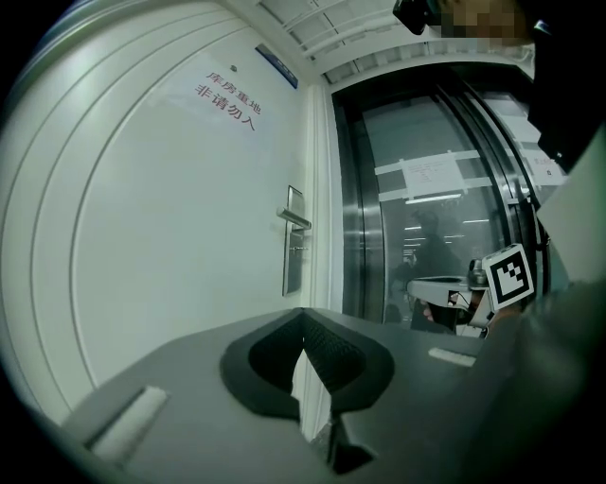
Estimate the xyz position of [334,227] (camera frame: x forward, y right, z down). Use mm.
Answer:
(618, 142, -54)

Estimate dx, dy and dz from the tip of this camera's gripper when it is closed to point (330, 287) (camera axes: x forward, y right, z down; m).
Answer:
(0.381, 0.094, 0.120)

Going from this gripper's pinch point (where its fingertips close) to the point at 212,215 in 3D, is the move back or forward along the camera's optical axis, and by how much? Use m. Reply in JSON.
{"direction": "forward", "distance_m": 0.138}

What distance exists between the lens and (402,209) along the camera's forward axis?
0.659 metres

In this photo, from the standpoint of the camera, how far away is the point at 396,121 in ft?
2.311

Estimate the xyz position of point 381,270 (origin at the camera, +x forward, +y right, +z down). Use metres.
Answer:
(0.677, 0.408, 0.163)

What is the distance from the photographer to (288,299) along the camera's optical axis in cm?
39.8

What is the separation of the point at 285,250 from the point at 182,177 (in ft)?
0.987

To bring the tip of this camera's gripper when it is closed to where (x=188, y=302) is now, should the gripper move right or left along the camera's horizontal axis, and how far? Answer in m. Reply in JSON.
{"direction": "left", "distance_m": 0.206}

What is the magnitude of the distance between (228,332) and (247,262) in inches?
9.89

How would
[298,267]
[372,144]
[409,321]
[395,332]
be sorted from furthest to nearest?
[372,144] > [409,321] > [298,267] > [395,332]

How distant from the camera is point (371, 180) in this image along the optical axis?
30.16 inches

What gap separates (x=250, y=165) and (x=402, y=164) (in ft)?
2.733

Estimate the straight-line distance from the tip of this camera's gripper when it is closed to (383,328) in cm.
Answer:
5.7

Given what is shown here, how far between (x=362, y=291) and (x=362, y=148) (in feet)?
2.924

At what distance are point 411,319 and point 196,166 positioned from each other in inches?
38.36

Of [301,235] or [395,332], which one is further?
[301,235]

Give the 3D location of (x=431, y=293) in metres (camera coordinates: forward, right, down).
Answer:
(0.160, 0.189, 0.079)

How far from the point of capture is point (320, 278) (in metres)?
0.467

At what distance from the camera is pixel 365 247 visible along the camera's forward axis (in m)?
0.738

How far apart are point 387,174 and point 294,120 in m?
0.597

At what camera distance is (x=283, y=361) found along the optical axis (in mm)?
78

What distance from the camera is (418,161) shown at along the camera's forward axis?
2.032ft

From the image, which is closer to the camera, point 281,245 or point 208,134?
point 208,134

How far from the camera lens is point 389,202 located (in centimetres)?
70.5

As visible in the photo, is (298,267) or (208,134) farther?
(298,267)

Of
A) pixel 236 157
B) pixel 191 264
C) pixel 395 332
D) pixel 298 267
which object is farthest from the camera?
pixel 298 267
